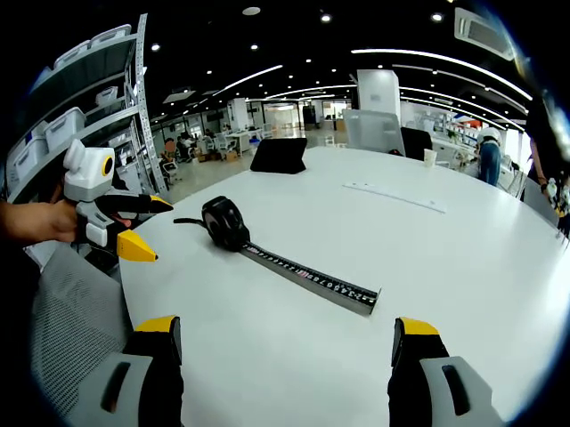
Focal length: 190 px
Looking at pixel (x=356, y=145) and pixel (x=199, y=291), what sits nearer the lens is pixel (x=199, y=291).
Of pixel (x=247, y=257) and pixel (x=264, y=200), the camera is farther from pixel (x=264, y=200).
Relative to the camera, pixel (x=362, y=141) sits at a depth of one hundred four centimetres.
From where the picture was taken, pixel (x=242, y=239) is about thirty centimetres away.
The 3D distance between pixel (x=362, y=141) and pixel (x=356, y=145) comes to five centimetres.
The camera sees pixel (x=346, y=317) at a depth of eighteen centimetres.
